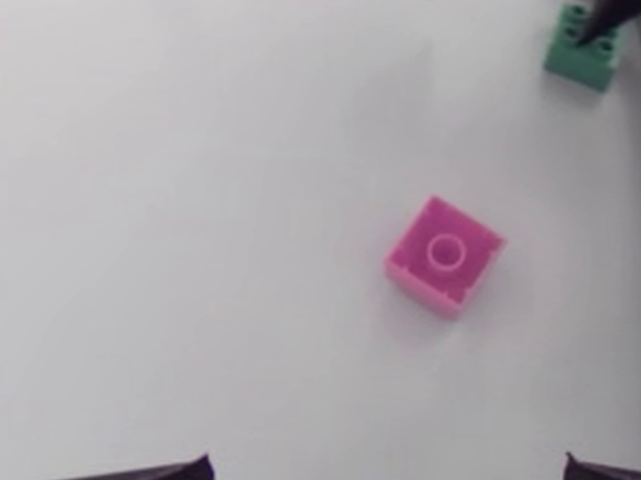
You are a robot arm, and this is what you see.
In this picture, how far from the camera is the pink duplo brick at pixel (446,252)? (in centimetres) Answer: Roughly 20.2 cm
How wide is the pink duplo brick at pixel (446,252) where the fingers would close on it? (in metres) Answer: Roughly 0.031 m
